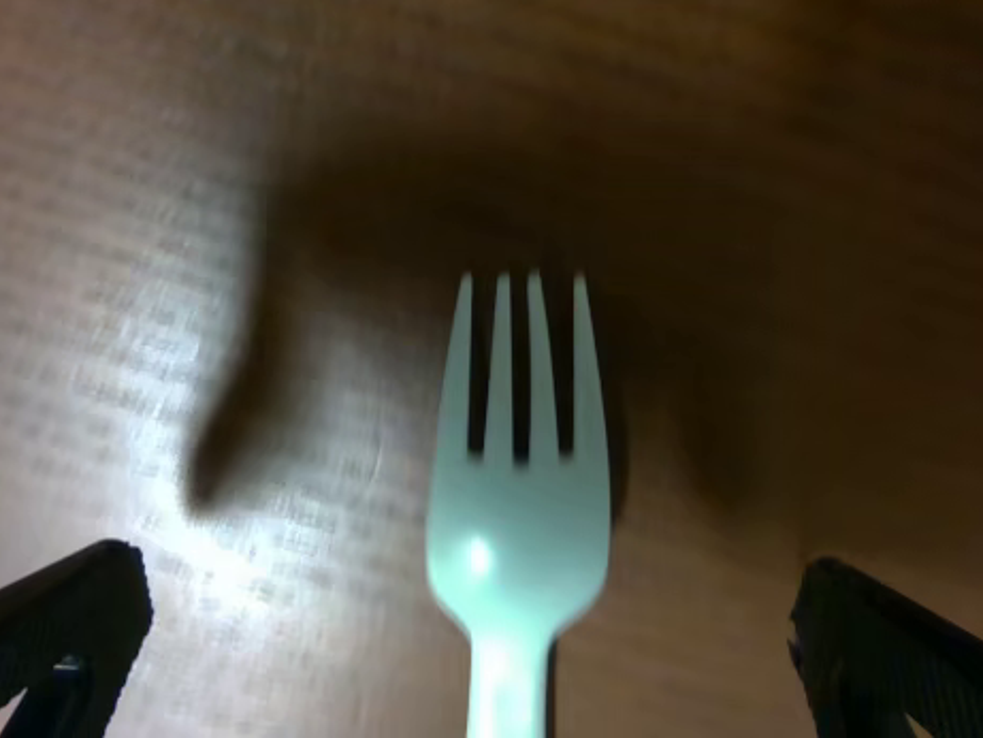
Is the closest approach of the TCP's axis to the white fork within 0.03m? Yes
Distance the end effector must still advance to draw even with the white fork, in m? 0.007m
